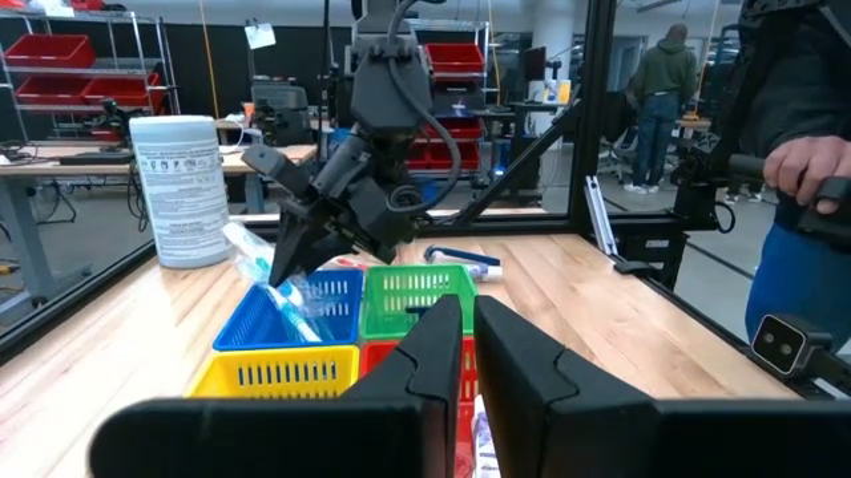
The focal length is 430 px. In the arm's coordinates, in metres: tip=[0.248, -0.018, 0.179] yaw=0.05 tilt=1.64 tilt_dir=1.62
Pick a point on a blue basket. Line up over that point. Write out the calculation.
Blue basket: pixel (242, 324)
Going straight down, the gripper lands: below the image
Offset right in the image ≈ -0.174 m
Offset up in the image ≈ 0.245 m
Image right, in the arm's axes = (cos(yaw), sin(yaw)) = (cos(0.05), sin(0.05)) = (0.999, 0.050)
Image up, in the arm's axes = (-sin(yaw), cos(yaw)) = (-0.050, 0.999)
Move = offset right × image right + offset up × image up = -0.174 × (0.999, 0.050) + 0.245 × (-0.050, 0.999) = (-0.186, 0.236) m
Goal = tip + move = (0.248, -0.018) + (-0.186, 0.236) = (0.062, 0.218) m
Distance to move = √((-0.186)² + 0.236²) = 0.300 m
Lined up before the move (within 0.02 m)? 0.300 ≥ 0.02, so no
